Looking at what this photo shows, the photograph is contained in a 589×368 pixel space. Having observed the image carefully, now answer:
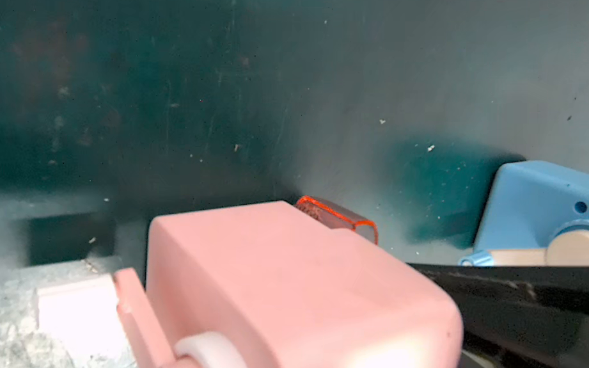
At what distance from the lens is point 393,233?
212 millimetres

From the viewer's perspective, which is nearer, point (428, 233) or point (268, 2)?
point (268, 2)

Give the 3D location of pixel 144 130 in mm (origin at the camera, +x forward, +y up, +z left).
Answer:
(121, 14, 43)

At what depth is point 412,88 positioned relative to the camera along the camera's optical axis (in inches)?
7.39

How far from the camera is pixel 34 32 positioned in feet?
0.322

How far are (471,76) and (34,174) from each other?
0.187 metres

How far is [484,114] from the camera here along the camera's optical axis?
0.749 feet

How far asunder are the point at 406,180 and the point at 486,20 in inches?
2.94

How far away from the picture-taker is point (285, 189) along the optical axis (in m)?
0.161

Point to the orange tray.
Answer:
[335,221]

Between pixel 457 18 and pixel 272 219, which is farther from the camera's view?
pixel 457 18

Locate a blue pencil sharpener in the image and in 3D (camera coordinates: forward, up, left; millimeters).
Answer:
[578,228], at (215, -21, -133)

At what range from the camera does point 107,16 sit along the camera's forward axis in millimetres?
107

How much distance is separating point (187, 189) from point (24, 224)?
47mm

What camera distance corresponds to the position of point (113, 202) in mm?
121

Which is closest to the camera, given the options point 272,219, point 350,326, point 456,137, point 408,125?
point 350,326

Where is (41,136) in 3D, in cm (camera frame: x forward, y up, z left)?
(10.5, 1.1, 6.5)

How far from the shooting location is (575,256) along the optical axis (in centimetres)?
21.3

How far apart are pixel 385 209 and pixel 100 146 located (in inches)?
5.15
